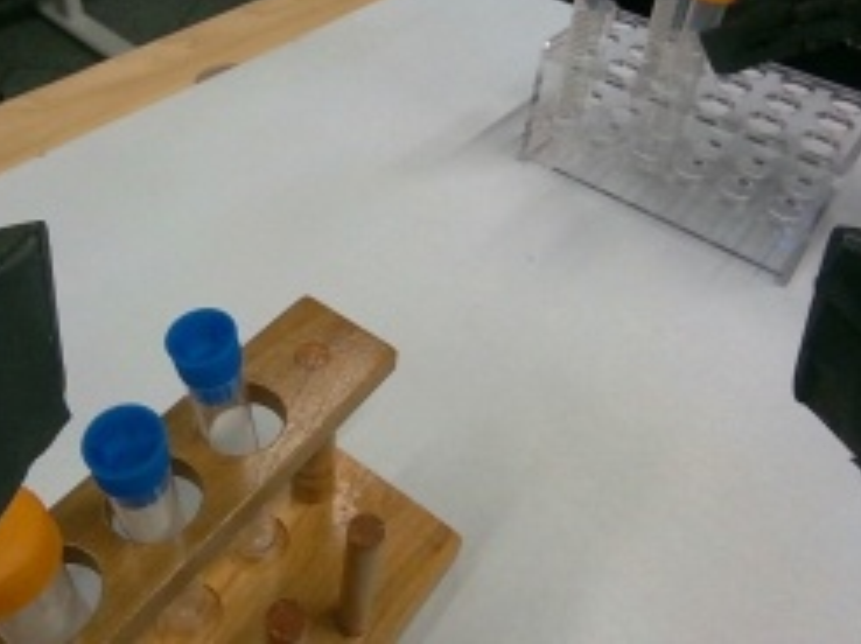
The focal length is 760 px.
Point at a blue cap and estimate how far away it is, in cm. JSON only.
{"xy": [127, 456], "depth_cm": 14.9}
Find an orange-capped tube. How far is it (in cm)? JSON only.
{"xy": [15, 593], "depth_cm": 13.0}
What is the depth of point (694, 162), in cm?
38.5
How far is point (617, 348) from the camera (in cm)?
33.4
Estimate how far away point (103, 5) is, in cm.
194.4
